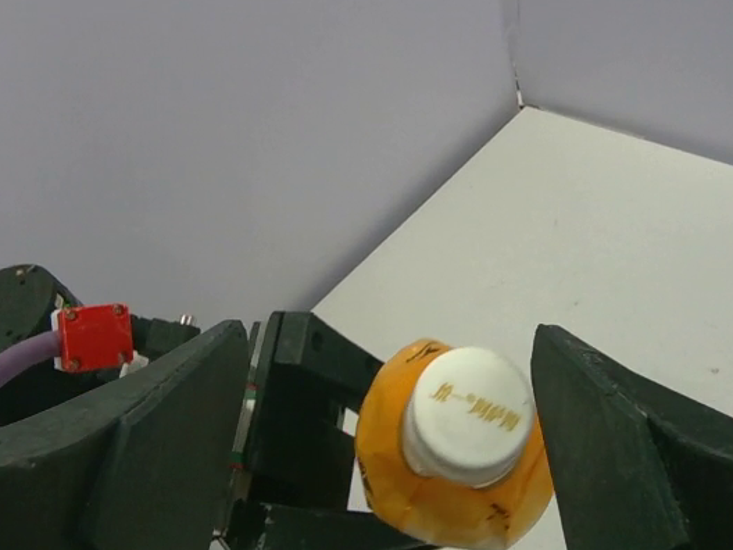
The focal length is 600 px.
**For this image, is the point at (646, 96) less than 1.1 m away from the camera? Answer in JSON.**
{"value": true}

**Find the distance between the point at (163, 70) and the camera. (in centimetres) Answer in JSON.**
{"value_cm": 57.6}

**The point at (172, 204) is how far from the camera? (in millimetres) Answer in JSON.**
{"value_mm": 642}

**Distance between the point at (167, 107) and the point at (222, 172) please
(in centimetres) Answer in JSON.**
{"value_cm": 9.5}

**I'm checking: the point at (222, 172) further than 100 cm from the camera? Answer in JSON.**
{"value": false}

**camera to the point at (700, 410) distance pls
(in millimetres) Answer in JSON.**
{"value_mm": 87}

